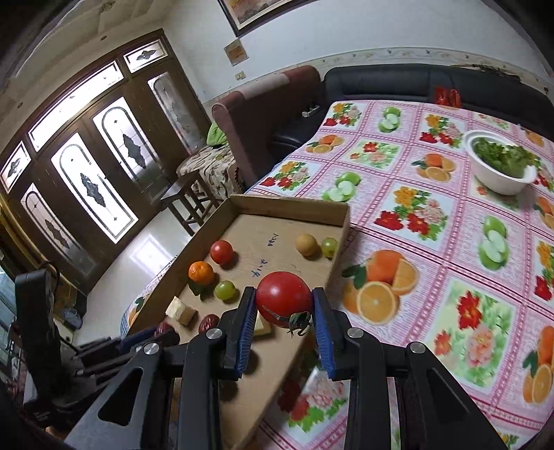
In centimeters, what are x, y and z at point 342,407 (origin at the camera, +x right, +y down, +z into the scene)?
(5.2, 14.6, 13.5)

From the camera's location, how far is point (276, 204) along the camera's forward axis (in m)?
0.31

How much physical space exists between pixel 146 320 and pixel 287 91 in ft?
5.20

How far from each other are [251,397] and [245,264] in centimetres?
16.8

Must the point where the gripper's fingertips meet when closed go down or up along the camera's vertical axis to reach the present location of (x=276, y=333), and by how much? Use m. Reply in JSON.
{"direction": "down", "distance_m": 0.060}

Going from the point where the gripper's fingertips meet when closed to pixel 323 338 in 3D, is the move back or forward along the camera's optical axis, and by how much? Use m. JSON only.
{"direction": "back", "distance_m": 0.046}

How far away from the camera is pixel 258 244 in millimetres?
299

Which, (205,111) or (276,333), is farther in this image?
(205,111)

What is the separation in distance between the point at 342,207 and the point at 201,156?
8.032 feet

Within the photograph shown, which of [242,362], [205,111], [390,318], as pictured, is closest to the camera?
[242,362]

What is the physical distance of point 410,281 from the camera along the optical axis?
19.3 cm

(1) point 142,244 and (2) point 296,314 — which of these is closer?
(2) point 296,314

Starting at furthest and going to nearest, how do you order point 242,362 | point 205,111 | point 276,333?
point 205,111
point 276,333
point 242,362

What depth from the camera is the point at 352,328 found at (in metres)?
0.08

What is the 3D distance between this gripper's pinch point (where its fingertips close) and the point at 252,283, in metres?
0.13

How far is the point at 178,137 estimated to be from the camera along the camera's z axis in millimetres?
2612

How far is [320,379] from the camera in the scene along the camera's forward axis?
161 millimetres

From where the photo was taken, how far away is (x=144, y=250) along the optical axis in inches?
87.12

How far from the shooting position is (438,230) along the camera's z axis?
0.702 feet

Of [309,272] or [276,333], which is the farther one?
[309,272]

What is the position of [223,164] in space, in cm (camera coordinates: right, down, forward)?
(-50.5, -62.8, 170.4)

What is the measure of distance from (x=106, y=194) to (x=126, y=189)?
32.3 centimetres

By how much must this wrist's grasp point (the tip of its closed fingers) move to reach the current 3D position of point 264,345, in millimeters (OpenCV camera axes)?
(-19, 72, 66)

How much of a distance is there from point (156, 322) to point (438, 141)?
0.58 metres

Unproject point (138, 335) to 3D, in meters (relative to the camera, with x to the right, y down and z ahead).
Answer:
(-0.145, 0.098, 0.163)

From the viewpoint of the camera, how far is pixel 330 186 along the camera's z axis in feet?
1.12

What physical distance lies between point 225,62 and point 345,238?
279.3 cm
